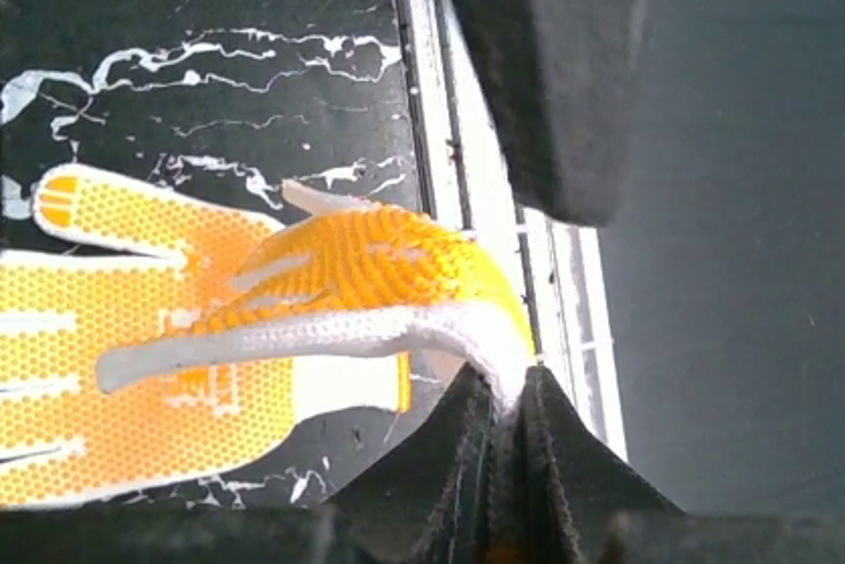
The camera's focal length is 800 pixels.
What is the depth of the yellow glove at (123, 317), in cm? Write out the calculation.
Actual size ≈ 14.0 cm
Endpoints: (92, 168), (158, 483)
Size in pixels = √((158 - 92)² + (483 - 168)²) = 322 px
Depth = focal length × actual size / size in pixels = 800 × 14.0 / 322 = 34.8 cm
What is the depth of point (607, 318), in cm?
43.6
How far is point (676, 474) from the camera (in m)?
0.445
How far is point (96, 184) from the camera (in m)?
0.341
